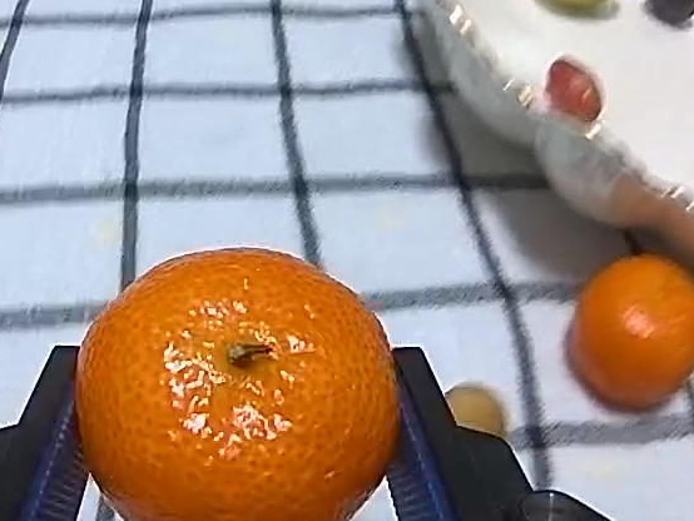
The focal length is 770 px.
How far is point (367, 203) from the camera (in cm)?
27.3
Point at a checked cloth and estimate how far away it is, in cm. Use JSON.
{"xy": [108, 84], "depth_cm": 31.7}
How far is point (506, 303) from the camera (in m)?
0.24
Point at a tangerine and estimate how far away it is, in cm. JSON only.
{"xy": [637, 333], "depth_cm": 19.7}
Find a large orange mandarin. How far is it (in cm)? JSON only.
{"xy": [233, 383], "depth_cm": 9.1}
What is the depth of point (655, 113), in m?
0.29
